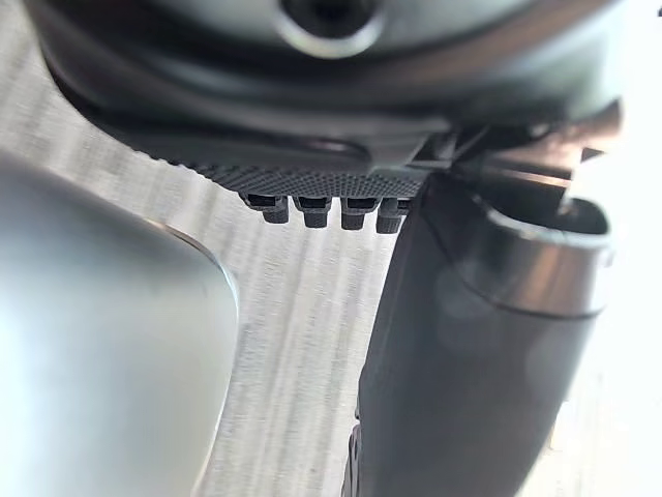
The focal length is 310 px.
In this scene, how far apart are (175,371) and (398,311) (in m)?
0.112

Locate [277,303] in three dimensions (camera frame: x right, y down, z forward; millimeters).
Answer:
(-136, 80, 634)

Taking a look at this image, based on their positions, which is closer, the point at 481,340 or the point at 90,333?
the point at 481,340

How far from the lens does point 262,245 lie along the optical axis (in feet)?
2.050

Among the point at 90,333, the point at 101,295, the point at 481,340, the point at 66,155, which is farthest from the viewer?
the point at 66,155

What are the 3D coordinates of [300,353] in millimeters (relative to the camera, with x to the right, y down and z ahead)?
(-92, 186, 650)

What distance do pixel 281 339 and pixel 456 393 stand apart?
0.607 metres

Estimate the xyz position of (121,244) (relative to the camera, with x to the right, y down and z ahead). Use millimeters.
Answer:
(-72, -7, 100)

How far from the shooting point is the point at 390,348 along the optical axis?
6.6cm

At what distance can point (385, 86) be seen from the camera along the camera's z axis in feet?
0.146

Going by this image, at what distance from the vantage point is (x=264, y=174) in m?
0.071

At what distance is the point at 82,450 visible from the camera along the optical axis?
10.6cm

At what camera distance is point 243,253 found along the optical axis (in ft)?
1.994

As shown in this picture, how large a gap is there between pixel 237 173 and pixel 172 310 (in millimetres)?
68

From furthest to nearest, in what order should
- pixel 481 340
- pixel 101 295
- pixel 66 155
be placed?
1. pixel 66 155
2. pixel 101 295
3. pixel 481 340

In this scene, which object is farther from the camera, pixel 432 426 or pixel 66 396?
pixel 66 396

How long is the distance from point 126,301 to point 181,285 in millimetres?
28

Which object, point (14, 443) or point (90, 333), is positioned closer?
point (14, 443)

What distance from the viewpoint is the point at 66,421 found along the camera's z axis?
0.103 meters

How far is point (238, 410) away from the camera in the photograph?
58.7cm

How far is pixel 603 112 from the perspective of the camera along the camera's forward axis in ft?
0.156

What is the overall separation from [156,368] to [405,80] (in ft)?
0.454

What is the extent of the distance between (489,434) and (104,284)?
4.11 inches
